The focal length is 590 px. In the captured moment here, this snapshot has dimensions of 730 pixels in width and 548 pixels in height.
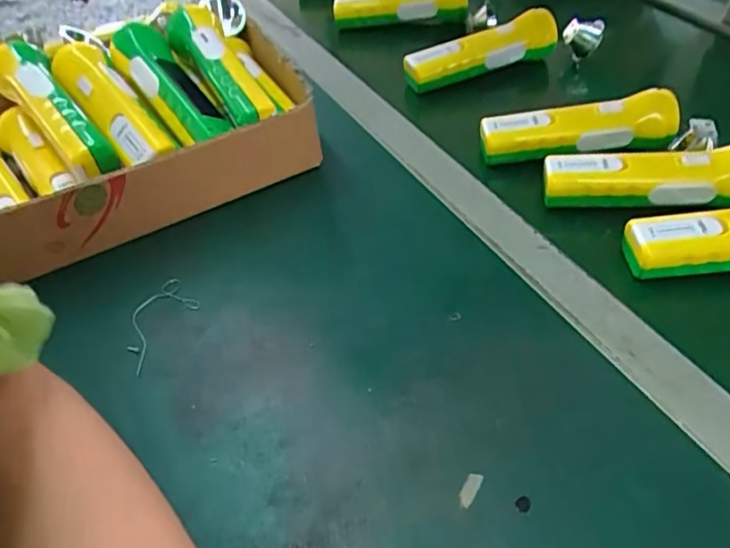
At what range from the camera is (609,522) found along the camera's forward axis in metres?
0.321

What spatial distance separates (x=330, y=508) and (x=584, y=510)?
0.141m

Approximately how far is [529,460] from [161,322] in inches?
10.97

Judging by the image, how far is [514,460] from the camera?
34.6 centimetres

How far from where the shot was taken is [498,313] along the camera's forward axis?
41.9 cm

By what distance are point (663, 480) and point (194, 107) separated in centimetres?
45.2

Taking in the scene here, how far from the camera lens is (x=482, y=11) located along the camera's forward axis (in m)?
0.726

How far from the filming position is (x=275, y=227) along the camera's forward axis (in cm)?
50.7

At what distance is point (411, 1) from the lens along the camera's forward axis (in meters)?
0.829

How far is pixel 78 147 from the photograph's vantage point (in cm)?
47.9

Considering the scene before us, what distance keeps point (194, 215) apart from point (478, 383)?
0.291 metres

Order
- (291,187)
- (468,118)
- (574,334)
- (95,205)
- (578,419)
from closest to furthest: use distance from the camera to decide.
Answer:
1. (578,419)
2. (574,334)
3. (95,205)
4. (291,187)
5. (468,118)

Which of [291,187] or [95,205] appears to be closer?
[95,205]

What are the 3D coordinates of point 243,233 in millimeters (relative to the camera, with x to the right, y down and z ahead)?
(-105, -35, 506)

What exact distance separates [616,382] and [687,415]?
0.044 m

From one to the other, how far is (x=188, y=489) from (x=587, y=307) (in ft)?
0.954

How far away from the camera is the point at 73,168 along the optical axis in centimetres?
48.7

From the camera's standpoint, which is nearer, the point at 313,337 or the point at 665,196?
the point at 313,337

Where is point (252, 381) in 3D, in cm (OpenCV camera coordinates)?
(-7.7, 7.4, 40.0)

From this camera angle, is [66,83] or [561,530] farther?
[66,83]

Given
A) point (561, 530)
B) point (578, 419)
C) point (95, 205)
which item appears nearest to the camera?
point (561, 530)

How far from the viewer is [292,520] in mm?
329

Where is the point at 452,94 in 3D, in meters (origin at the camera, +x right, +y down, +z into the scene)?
(0.109, -0.222, 0.724)
